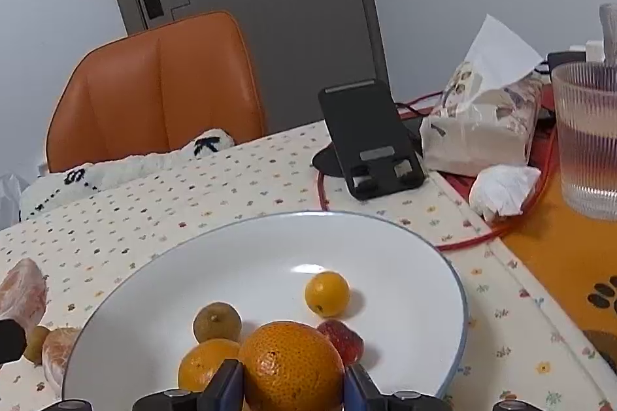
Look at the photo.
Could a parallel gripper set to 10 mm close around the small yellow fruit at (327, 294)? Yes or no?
no
